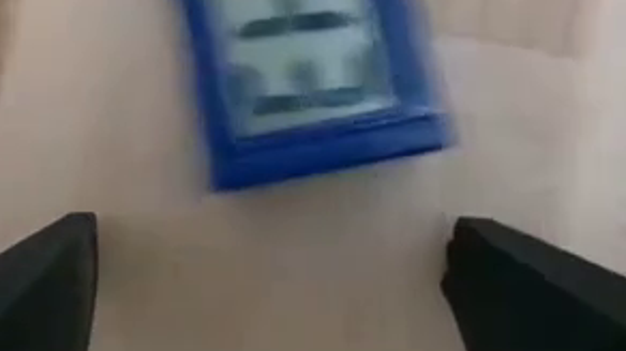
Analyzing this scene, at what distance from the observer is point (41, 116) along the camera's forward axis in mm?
106

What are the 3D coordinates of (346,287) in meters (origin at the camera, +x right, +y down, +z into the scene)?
(0.005, 0.017, 0.113)

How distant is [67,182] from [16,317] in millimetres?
41

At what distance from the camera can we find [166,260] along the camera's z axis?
0.11 m

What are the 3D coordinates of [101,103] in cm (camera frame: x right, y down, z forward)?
(-3.4, -1.1, 10.7)

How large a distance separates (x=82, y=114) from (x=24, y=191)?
1.6 centimetres

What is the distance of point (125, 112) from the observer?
0.11m

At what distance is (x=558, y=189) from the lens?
115 mm

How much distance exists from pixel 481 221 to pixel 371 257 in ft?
0.06

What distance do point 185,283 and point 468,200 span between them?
0.151 ft

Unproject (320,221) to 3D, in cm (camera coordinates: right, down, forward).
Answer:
(0.1, 0.7, 11.1)

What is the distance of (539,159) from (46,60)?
0.262 feet

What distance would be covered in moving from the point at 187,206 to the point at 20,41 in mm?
38

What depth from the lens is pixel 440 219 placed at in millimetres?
113

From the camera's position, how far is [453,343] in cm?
11.4

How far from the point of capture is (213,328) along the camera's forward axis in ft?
0.36

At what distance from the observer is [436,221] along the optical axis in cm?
11.3

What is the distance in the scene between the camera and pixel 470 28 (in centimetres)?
11.3
